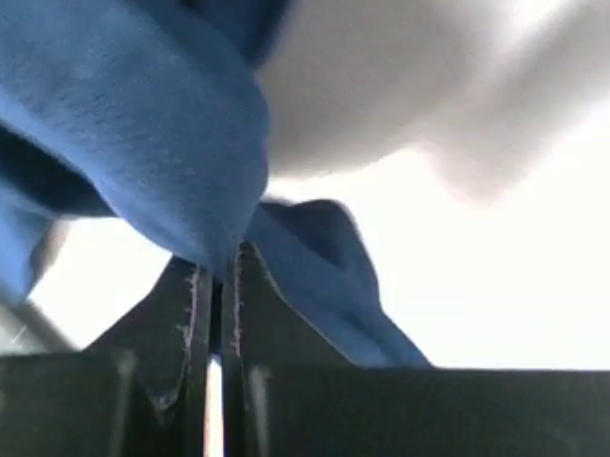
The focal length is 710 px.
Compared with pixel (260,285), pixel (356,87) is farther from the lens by 14.4 cm.
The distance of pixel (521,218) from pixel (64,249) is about 21.3 cm.
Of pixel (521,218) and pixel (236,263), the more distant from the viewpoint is pixel (521,218).
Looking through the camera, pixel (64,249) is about 34.3 cm away.
